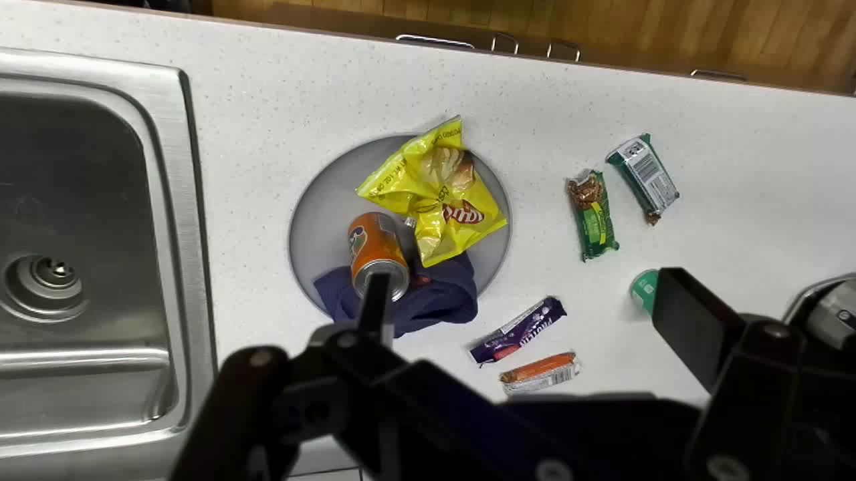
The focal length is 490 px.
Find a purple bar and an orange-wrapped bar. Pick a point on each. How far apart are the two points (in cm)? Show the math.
Purple bar: pixel (519, 331), depth ≈ 70.2 cm
Orange-wrapped bar: pixel (540, 371), depth ≈ 75.4 cm
Difference in the image plane ≈ 8.5 cm
Depth difference = 75.4 - 70.2 = 5.2 cm
Straight-line distance = sqrt(difference in the image plane^2 + depth difference^2) = sqrt(8.5^2 + 5.2^2) = 10.0 cm
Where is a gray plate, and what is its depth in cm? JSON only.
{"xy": [321, 207], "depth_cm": 53.8}
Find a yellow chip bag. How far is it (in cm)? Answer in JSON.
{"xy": [444, 201], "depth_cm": 51.4}
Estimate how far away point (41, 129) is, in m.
0.554
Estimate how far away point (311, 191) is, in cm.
52.5
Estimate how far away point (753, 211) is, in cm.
69.8
